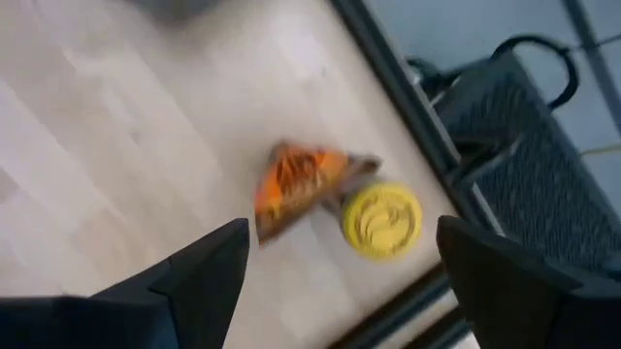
<question>Sighting down the gripper, is the packet near (296, 184) within 1.5 cm of that line?</question>
<answer>No.</answer>
<question>How far away does the packet near (296, 184) sit from the point where this was shot in cm?</question>
<answer>20.9 cm.</answer>
<question>I want to know the distance between the gripper fingertips and the yellow-lidded jar near (380, 220). Give it in cm.</question>
<answer>8.5 cm.</answer>
